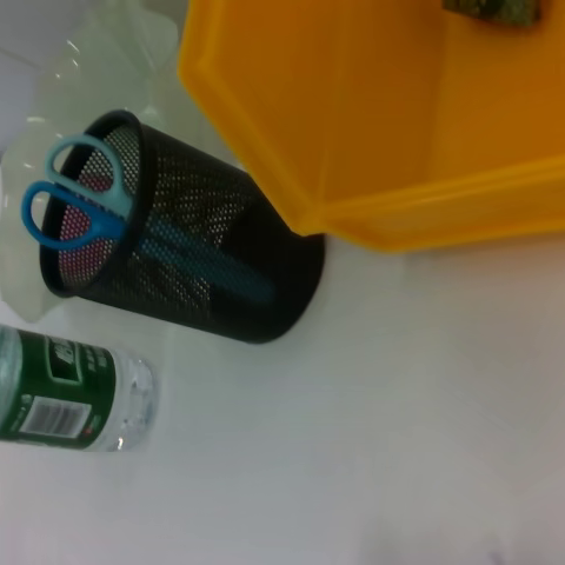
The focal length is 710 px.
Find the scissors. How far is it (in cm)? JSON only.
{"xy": [170, 246], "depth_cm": 28.6}
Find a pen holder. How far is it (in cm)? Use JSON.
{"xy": [207, 259], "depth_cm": 29.8}
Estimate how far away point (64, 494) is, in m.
0.46
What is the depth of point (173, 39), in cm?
41.6
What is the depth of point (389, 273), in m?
0.31
